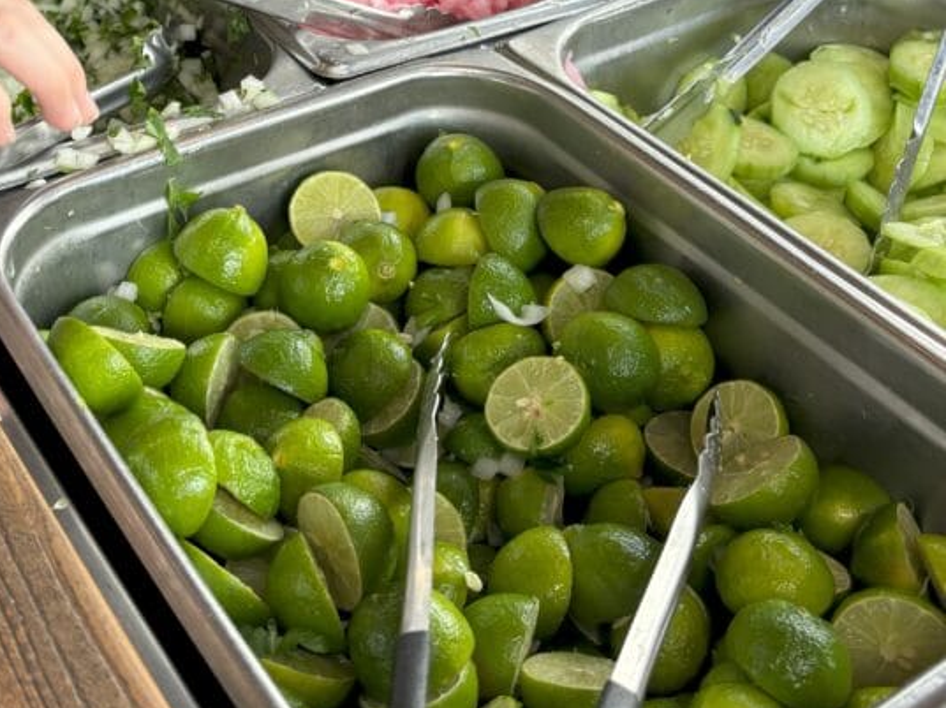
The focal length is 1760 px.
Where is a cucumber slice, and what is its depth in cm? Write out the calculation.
Location: (830, 108)
Edge pixels: (774, 103), (890, 115)
Size in the image = sqrt((890 - 774)**2 + (115 - 103)**2) = 117 px
Actual size ~ 5.4 cm
Distance = focal length * actual size / size in the image = 1760 * 5.4 / 117 = 81.2 cm
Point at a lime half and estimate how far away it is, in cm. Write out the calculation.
Location: (538, 405)
Edge pixels: (490, 428), (583, 384)
Size in the image = sqrt((583 - 490)**2 + (428 - 384)**2) = 103 px
Actual size ~ 4.0 cm
Distance = focal length * actual size / size in the image = 1760 * 4.0 / 103 = 68.3 cm
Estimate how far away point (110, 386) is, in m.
0.653
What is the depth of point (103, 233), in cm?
72.7
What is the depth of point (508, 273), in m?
0.714
